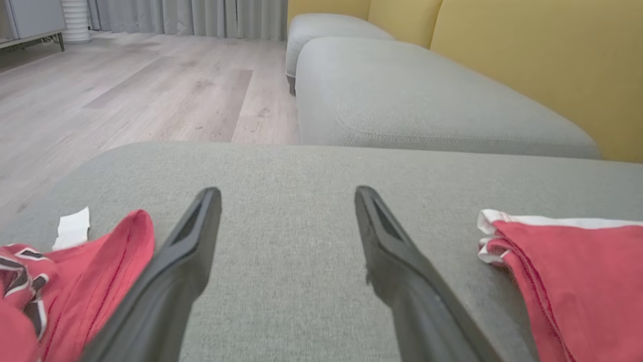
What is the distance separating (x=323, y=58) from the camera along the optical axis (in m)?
1.13

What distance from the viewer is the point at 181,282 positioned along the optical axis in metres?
0.07

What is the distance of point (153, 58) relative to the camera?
2.35m

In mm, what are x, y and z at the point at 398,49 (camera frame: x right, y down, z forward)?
(296, -504, 1310)

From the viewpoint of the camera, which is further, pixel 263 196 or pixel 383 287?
pixel 263 196

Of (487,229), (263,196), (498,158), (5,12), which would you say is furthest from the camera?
(5,12)

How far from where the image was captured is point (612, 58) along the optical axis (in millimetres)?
745

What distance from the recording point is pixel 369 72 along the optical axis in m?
0.91

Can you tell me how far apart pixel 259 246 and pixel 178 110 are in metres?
1.46

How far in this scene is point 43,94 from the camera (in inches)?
60.77

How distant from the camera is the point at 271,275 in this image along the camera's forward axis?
0.24m

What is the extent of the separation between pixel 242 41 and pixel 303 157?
3288mm

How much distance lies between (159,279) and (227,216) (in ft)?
0.77

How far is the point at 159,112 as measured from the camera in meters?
1.49

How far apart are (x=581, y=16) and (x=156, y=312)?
1082 mm

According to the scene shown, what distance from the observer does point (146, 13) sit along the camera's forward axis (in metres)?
3.25

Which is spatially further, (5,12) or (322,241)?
(5,12)

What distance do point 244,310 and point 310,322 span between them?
4.4 centimetres

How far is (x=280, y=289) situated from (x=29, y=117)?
1671 mm

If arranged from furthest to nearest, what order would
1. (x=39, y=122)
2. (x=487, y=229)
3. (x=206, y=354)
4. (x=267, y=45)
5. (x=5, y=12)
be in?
(x=267, y=45)
(x=5, y=12)
(x=39, y=122)
(x=487, y=229)
(x=206, y=354)

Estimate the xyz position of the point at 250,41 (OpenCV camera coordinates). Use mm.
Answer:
(-721, -1428, 3347)

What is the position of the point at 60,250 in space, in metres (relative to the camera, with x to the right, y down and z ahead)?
(-0.202, 0.054, 0.239)

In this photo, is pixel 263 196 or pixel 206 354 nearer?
pixel 206 354
